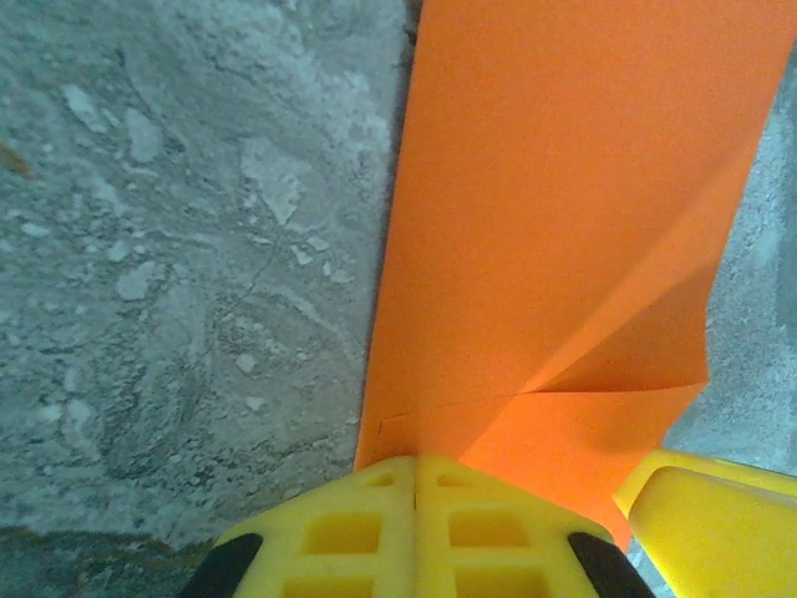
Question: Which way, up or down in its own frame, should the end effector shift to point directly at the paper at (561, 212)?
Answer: Up

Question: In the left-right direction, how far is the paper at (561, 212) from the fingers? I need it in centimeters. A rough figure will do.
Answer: 3 cm right

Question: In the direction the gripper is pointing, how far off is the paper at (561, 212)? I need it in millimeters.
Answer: Roughly 20 mm

